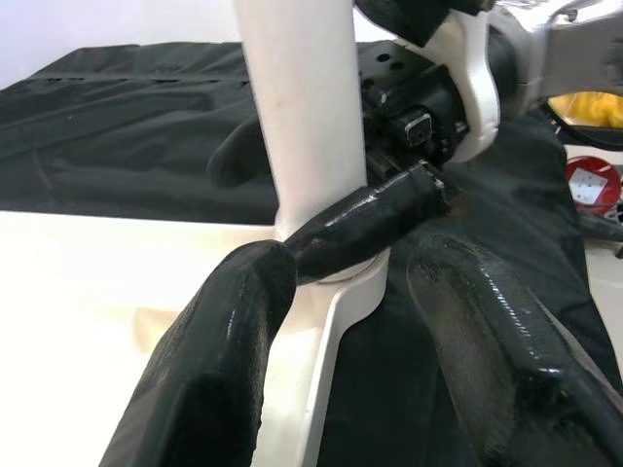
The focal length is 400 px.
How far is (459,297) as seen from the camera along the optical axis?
73 mm

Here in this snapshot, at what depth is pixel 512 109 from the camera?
19.0 cm

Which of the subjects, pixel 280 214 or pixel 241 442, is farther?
pixel 280 214

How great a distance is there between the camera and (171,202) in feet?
0.980

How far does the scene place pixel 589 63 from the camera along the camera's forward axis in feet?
0.594

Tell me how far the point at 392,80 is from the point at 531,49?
0.070 meters

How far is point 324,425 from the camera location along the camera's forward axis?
0.177 metres

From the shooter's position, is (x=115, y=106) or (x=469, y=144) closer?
(x=469, y=144)

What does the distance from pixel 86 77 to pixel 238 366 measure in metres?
0.548

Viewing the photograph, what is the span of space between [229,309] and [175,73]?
475mm

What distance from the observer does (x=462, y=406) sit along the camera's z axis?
75 mm

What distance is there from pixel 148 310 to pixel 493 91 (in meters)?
0.203

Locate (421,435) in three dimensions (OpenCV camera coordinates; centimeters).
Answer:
(4.8, 9.0, 17.5)

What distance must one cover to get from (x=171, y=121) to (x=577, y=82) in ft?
1.064

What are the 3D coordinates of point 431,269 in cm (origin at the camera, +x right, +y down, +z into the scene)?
(2.6, 0.8, 8.6)

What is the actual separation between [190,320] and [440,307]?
0.167ft

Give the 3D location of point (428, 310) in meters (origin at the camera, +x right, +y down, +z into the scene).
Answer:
(0.027, 0.018, 0.091)

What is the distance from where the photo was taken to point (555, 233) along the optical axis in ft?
0.824

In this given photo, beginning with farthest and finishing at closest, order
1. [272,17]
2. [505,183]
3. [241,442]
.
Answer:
[505,183]
[272,17]
[241,442]

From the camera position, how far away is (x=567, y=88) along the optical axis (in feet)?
0.620

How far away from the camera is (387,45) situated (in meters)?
0.174

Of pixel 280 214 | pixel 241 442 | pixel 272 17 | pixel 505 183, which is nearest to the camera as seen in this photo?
pixel 241 442

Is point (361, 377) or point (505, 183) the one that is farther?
point (505, 183)
